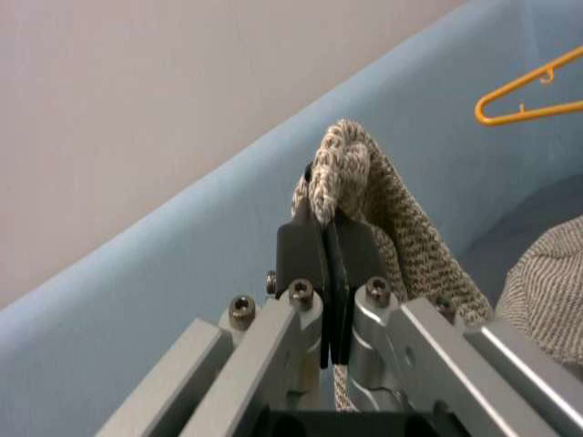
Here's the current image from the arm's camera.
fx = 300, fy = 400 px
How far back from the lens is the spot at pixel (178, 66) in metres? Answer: Roughly 0.603 m.
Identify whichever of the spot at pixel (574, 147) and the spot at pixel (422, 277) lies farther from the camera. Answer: The spot at pixel (574, 147).
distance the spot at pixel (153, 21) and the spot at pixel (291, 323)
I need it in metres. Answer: Roughly 0.645 m.
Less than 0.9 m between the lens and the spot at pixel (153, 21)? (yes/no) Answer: Yes.
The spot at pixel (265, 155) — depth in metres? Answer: Roughly 0.568 m.
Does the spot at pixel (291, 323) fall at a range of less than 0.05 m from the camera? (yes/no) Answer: No.
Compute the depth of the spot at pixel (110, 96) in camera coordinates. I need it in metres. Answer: Roughly 0.575 m.
